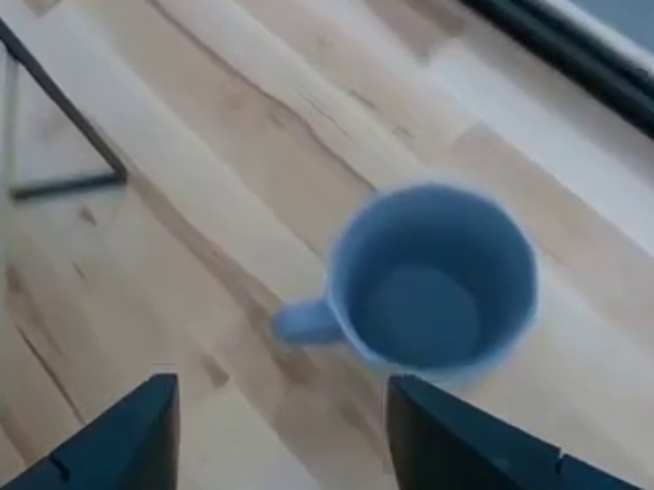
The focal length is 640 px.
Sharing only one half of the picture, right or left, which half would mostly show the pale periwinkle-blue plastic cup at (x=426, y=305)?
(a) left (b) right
(b)
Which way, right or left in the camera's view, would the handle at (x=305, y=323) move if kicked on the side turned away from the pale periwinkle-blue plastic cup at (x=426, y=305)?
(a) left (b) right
(b)
